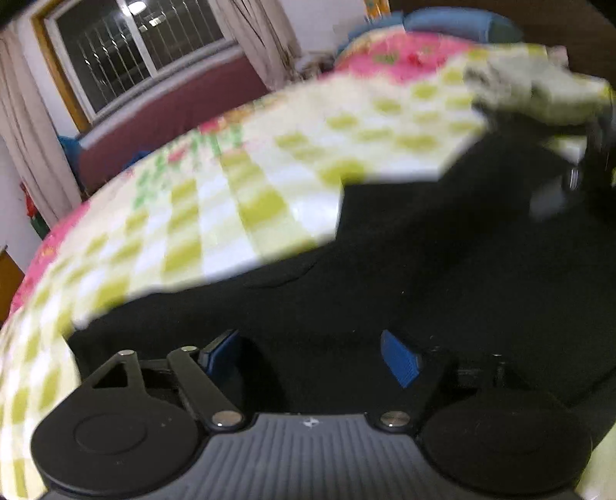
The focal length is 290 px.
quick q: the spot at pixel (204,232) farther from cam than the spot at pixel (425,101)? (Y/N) N
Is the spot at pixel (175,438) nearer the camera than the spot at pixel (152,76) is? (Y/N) Y
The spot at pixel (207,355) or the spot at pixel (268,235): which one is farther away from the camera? The spot at pixel (268,235)
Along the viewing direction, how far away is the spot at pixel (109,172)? 165.4 centimetres
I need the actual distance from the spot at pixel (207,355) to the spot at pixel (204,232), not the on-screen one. 26.5 centimetres
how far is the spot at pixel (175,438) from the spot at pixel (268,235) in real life 24.5 centimetres
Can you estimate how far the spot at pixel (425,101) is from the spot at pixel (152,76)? 214.5 centimetres
